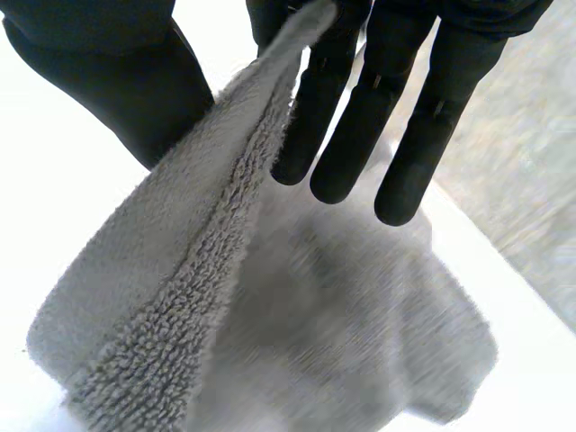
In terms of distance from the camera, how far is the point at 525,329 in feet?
1.435

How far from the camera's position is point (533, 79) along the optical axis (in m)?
0.618

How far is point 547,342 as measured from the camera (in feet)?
1.483

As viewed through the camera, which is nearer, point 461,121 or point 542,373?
point 542,373

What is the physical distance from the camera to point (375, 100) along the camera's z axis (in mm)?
135

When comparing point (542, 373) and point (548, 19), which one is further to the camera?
point (548, 19)

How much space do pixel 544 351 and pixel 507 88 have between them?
0.465 m

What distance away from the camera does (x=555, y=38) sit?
0.600 meters

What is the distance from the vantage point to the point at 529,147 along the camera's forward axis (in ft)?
2.011

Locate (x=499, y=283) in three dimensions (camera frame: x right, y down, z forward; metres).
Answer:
(0.313, 0.102, 0.512)

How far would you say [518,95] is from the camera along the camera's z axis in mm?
632

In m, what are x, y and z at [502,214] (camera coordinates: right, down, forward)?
(0.393, 0.003, 0.634)

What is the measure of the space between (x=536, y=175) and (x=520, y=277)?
17.6cm

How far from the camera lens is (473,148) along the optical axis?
680mm

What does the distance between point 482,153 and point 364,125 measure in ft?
2.094

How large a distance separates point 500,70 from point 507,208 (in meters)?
0.260
